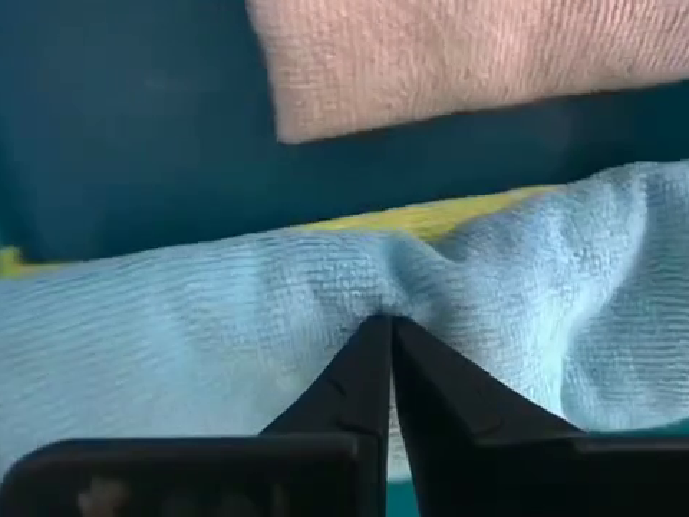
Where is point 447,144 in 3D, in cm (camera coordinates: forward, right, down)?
(13.3, 3.0, -3.3)

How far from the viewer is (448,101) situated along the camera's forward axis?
4.76 inches

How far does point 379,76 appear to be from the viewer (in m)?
0.113

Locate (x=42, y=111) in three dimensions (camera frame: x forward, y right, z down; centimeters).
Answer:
(12.1, -7.7, -3.8)

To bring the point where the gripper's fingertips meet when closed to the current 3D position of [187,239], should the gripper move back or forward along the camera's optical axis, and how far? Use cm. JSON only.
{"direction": "forward", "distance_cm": 2.6}

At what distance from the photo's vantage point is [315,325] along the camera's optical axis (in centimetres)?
10.8

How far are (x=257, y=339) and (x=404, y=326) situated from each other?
0.116ft

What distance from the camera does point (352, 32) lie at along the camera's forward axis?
0.107 m

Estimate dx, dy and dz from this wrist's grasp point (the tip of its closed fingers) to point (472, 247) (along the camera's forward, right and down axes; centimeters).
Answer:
(0.2, 1.7, -2.2)

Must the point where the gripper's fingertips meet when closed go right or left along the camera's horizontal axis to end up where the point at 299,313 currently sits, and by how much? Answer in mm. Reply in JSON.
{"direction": "left", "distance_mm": 24}

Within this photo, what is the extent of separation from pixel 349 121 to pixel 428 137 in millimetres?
26

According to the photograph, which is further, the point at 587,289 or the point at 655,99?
the point at 655,99

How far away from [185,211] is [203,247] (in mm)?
20

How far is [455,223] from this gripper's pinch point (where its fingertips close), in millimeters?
34

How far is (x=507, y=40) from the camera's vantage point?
0.111 metres

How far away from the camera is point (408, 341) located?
0.090 meters

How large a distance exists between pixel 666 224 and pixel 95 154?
15.0 cm

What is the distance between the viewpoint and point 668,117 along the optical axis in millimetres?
138

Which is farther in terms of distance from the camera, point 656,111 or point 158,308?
point 656,111

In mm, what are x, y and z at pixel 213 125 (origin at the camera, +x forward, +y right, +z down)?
(126, -35, -36)

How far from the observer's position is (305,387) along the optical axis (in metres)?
0.111

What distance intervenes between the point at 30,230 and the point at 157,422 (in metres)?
0.064

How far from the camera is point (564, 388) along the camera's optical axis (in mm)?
115

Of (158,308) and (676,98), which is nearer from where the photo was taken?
(158,308)

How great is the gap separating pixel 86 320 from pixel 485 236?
9.7 cm
